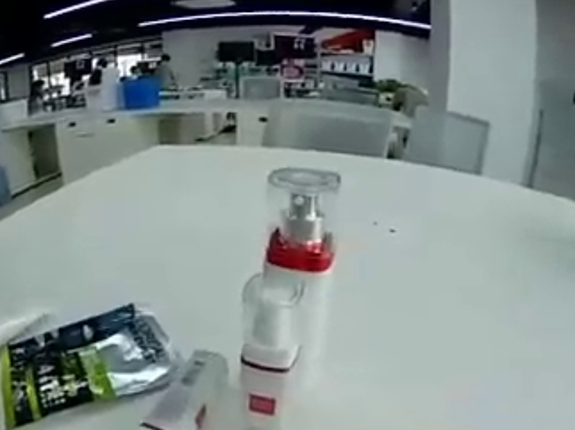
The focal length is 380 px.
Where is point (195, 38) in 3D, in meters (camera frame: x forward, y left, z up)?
(5.339, 1.315, 2.840)

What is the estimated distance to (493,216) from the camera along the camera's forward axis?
2.288 feet

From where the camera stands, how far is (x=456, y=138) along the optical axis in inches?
68.29

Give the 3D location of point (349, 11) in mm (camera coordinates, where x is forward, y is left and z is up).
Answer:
(5269, -1064, 3235)

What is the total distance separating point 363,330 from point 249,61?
5.270 m

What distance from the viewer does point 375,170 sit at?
0.948 m

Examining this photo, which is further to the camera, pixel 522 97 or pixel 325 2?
pixel 325 2

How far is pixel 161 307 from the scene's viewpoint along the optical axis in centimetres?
35.4

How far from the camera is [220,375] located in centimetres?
24.7

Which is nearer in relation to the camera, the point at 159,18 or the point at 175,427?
the point at 175,427

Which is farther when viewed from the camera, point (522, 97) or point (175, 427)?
point (522, 97)

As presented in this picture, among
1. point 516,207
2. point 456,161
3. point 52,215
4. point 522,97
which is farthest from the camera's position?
point 522,97

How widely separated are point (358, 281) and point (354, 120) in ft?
3.024

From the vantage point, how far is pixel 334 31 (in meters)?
5.369

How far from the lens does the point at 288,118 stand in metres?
1.318

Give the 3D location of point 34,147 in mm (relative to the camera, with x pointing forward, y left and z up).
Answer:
(3232, 2558, 824)

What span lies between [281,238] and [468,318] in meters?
0.274

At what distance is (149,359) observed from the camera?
280 millimetres

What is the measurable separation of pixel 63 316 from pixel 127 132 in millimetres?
2532

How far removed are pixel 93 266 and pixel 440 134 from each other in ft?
5.733

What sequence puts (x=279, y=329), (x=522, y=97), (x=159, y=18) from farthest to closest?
1. (x=159, y=18)
2. (x=522, y=97)
3. (x=279, y=329)

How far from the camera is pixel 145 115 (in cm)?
254.9

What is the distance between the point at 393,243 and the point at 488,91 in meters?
2.357
